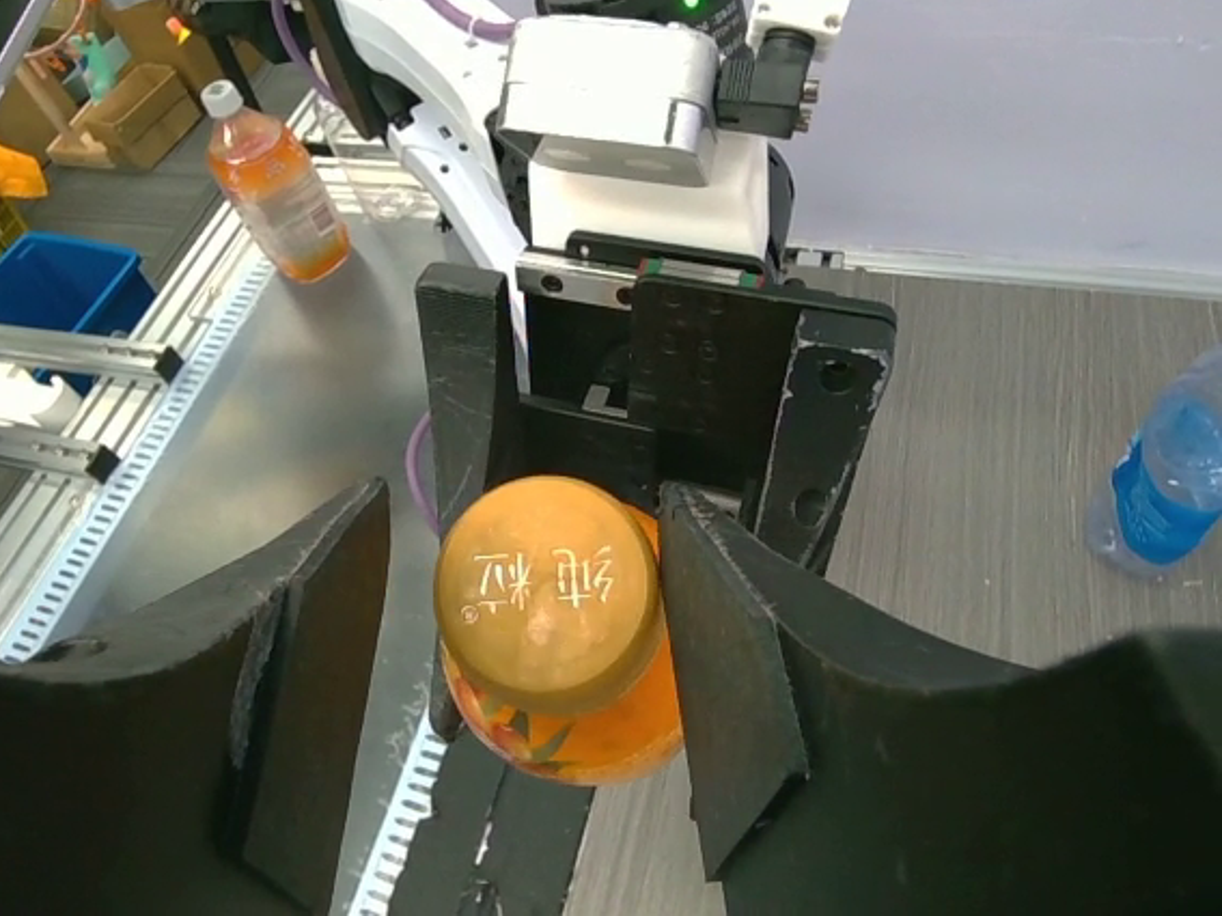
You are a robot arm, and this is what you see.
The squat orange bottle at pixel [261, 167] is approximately eight centimetres in width.
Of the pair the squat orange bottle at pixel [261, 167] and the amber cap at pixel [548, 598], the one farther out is the squat orange bottle.
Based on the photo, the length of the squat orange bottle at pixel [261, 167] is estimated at twenty centimetres.
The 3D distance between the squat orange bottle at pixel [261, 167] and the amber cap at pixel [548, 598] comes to seventy centimetres.
